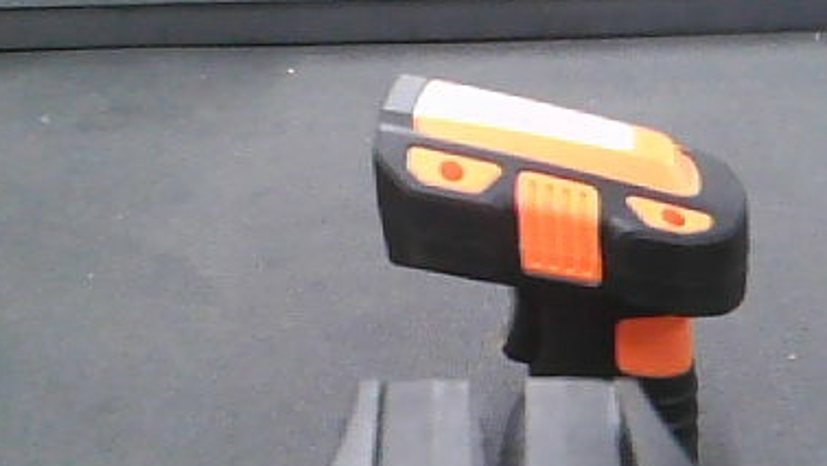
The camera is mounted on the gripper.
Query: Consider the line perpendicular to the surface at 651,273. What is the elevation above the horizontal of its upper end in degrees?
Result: 3 degrees
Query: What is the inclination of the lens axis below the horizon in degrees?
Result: 28 degrees
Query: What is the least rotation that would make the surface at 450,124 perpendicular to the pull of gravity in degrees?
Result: 25 degrees
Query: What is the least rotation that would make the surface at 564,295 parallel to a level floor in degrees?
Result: 52 degrees
